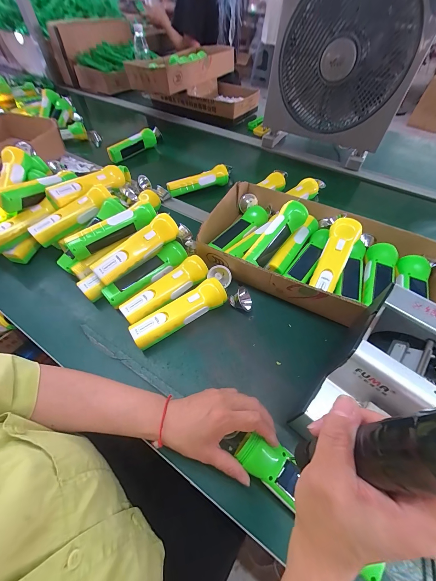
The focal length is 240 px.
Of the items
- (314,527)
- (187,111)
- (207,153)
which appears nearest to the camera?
(314,527)

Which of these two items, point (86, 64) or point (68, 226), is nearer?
point (68, 226)

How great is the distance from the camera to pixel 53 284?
0.46m

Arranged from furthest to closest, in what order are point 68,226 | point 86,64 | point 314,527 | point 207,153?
point 86,64 → point 207,153 → point 68,226 → point 314,527

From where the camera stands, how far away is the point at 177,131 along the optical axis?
3.315 feet

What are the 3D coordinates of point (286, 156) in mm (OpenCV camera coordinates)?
(232, -454, 815)

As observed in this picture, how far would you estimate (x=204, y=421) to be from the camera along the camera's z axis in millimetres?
260

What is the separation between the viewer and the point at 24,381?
0.870ft

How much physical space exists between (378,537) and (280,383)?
226mm

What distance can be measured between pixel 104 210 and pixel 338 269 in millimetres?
442

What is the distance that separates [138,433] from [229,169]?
2.194 feet

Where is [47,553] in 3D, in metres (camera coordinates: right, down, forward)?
(-0.118, 0.183, 0.167)

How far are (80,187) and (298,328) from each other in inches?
20.25

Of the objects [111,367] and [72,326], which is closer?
[111,367]

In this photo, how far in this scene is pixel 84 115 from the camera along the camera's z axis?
3.978ft

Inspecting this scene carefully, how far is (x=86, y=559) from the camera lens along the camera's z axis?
0.18m

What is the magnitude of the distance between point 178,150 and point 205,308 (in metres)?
0.74

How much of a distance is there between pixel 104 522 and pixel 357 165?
0.93 m

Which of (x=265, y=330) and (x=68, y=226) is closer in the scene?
(x=265, y=330)

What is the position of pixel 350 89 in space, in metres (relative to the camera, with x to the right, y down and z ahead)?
(0.358, -0.542, 0.648)

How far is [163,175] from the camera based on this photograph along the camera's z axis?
874 millimetres

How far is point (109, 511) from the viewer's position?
0.729 ft

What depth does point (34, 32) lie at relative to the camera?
1108 mm
